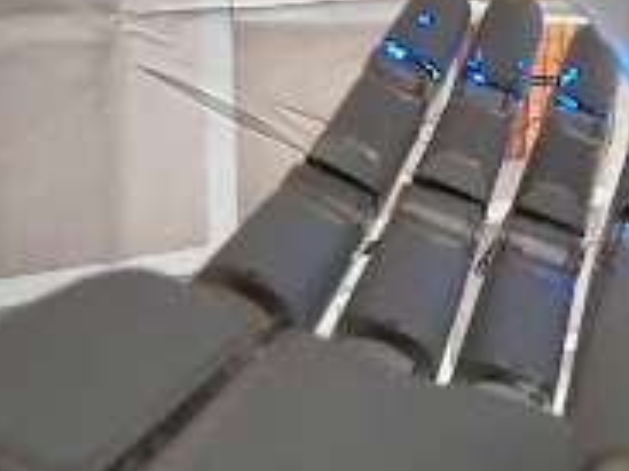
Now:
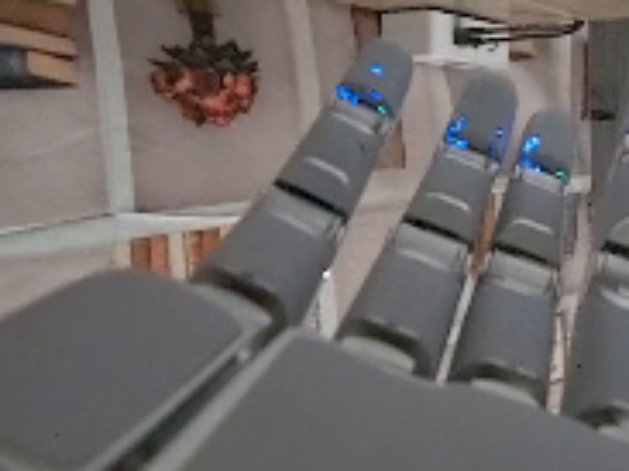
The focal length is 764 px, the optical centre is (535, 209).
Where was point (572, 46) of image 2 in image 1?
out of view
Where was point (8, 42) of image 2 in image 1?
out of view
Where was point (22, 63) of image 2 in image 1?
out of view
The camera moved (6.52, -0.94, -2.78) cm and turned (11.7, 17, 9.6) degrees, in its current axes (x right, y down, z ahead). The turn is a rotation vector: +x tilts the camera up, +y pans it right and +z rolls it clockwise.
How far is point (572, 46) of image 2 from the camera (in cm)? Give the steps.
Same point in image 1: out of view, so can't triangulate
Depth ≈ 103.6 cm
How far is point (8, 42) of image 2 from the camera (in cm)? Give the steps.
Same point in image 1: out of view, so can't triangulate
Depth ≈ 50.2 cm
